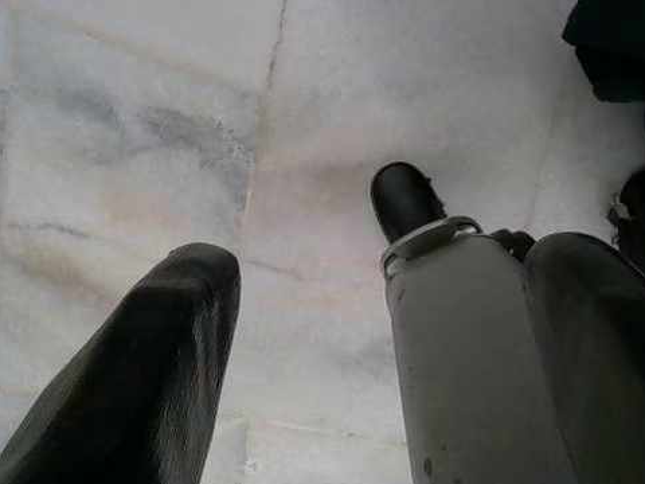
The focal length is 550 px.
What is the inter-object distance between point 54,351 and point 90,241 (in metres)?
0.138

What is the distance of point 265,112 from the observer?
23.52 inches

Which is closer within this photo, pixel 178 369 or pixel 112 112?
pixel 178 369

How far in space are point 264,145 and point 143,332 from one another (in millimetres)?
549

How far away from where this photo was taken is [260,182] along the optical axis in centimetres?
60.9

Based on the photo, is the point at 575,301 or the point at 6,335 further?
the point at 6,335

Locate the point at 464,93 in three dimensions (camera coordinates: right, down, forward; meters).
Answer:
(0.155, -0.162, 0.588)

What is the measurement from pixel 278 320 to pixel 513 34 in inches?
16.07

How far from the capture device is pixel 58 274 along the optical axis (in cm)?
63.4

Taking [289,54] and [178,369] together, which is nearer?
[178,369]

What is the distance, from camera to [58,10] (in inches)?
23.27

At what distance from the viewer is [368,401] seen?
0.642 meters

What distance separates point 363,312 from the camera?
0.626 meters

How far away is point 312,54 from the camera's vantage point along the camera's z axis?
58.7 cm

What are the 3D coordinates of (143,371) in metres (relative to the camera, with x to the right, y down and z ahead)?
(-0.020, 0.015, 0.063)

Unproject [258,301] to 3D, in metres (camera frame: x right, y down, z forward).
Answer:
(-0.071, 0.068, 0.628)

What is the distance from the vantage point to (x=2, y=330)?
0.647 meters

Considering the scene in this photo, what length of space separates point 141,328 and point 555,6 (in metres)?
0.631

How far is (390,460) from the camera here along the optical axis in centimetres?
65.1

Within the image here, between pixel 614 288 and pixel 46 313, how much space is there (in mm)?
673

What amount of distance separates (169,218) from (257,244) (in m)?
0.101
